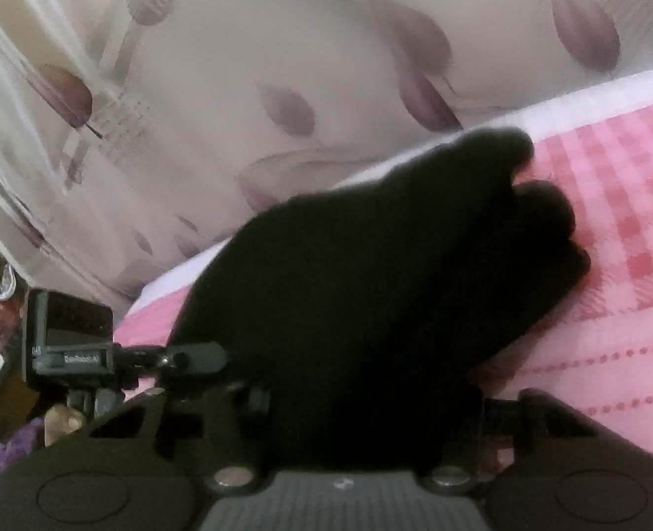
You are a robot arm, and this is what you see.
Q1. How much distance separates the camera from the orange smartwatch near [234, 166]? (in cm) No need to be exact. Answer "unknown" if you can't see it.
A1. unknown

Q2. Where in the image do you see a pink dotted blanket, and how far from the camera (in cm)? Answer "unknown" if you can't see it.
A2. [644, 371], 9 centimetres

